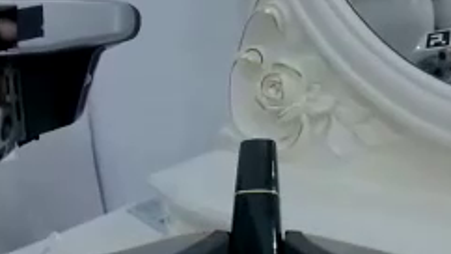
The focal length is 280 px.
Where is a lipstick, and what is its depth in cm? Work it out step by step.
Pixel: (256, 195)
Edges: (232, 216), (280, 216)
Size in the image = 280 - 232 = 48 px
True size ≈ 2.0 cm
Distance from the camera = focal length · true size / size in the image = 280 · 2.0 / 48 = 11.7 cm
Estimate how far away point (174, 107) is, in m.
0.546
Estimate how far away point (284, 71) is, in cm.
33.2
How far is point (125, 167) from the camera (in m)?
0.729
